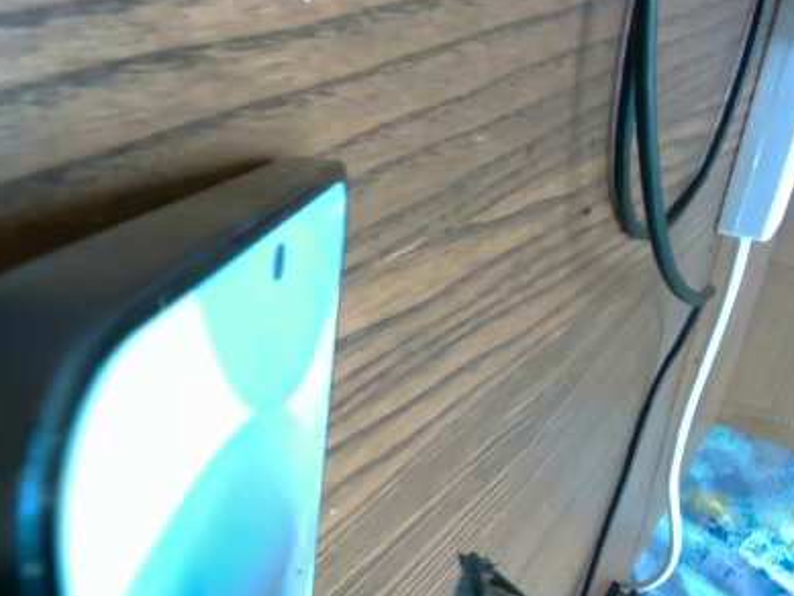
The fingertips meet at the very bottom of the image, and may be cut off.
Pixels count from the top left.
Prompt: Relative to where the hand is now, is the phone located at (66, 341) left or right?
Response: Left

